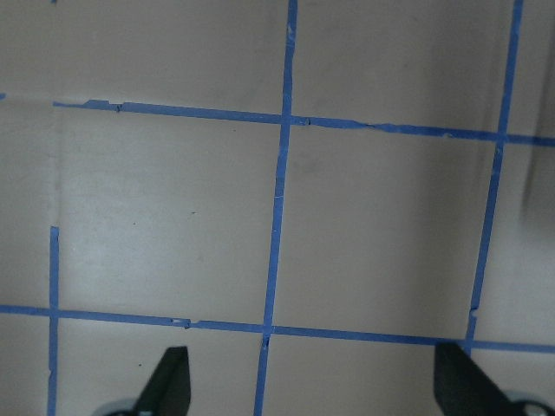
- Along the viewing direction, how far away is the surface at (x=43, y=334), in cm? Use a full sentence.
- The distance from the camera to the surface at (x=43, y=334) is 46.5 cm.
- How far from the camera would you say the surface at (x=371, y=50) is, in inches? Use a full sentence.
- From the viewpoint of this photo, the surface at (x=371, y=50) is 16.8 in away.
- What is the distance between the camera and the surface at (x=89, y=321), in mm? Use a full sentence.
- The surface at (x=89, y=321) lies at roughly 464 mm from the camera.
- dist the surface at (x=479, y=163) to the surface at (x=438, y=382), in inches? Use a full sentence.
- The segment joining the surface at (x=479, y=163) and the surface at (x=438, y=382) has a length of 14.3 in.
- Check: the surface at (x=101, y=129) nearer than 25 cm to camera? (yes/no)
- No.
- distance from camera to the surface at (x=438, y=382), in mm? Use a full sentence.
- From the viewpoint of this photo, the surface at (x=438, y=382) is 142 mm away.
